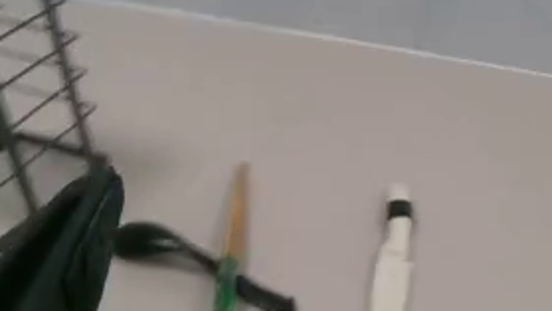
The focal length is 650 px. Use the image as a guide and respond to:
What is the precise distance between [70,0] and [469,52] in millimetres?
579

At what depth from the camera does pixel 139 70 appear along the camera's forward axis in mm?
795

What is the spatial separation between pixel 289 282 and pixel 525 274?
0.176 metres

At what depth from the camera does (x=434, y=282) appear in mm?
455

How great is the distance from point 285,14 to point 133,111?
1.000ft

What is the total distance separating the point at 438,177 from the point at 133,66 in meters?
0.403

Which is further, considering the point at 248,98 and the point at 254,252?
the point at 248,98

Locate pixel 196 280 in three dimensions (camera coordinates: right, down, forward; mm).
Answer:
(-55, 89, 458)

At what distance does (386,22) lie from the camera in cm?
85.5

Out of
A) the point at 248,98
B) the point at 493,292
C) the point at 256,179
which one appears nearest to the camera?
the point at 493,292

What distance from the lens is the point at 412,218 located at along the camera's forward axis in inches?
20.23

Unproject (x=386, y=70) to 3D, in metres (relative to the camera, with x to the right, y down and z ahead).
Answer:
(0.138, -0.104, 0.801)

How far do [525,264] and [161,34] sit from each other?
1.908ft

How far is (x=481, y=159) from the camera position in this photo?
2.043ft

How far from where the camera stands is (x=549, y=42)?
784 millimetres

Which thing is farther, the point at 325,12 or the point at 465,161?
the point at 325,12

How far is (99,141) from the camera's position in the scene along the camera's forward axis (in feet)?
2.088

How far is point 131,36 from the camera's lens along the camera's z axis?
2.867 feet

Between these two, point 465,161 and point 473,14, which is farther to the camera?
point 473,14

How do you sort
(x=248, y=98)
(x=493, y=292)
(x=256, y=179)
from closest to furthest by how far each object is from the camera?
(x=493, y=292), (x=256, y=179), (x=248, y=98)

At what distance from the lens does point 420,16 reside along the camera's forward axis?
83.3 cm

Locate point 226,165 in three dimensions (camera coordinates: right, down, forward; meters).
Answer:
(-0.044, 0.010, 0.602)

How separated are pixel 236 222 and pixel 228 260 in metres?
0.063
